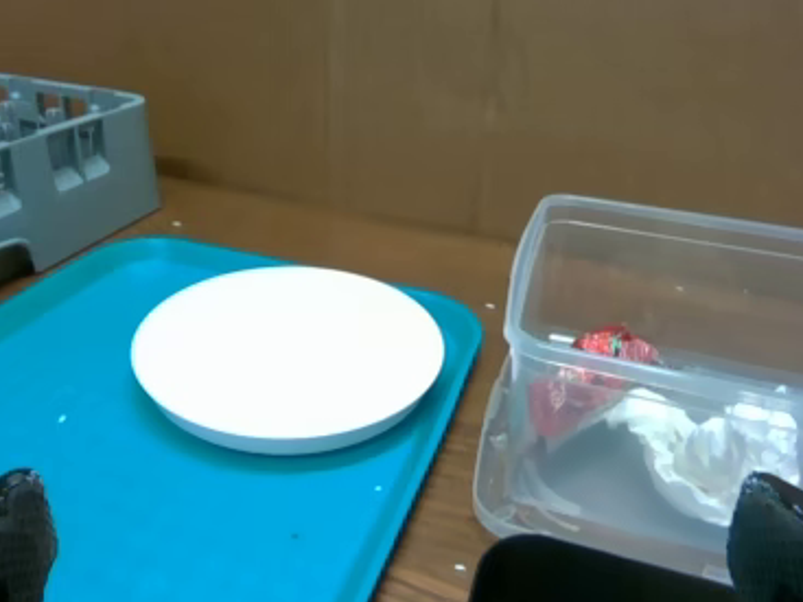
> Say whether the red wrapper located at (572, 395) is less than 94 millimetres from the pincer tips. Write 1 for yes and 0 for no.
0
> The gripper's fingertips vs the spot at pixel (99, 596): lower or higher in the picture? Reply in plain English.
In the picture, the gripper's fingertips appear higher than the spot at pixel (99, 596).
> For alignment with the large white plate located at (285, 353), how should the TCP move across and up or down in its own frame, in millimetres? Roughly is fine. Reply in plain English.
Go 66 millimetres left and 173 millimetres down.
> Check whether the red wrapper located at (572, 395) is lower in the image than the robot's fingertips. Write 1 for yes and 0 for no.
0.
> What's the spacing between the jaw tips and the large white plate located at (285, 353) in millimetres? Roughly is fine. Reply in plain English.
Distance is 356 millimetres.
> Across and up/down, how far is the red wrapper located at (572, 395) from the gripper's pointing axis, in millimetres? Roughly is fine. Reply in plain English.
Move the gripper 77 millimetres right and 111 millimetres down.
